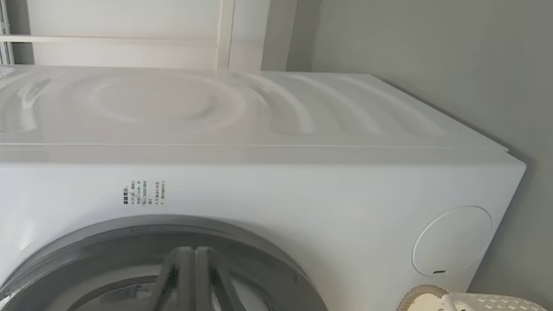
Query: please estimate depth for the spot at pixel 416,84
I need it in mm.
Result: Around 781 millimetres
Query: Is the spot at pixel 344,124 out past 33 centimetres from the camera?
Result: Yes
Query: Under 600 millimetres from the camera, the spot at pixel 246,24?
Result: No
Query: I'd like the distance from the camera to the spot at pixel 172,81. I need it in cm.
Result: Around 69.0 centimetres
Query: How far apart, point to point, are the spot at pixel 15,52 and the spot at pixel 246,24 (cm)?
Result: Around 63.3 centimetres
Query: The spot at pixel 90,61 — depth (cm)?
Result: Around 113.3 centimetres
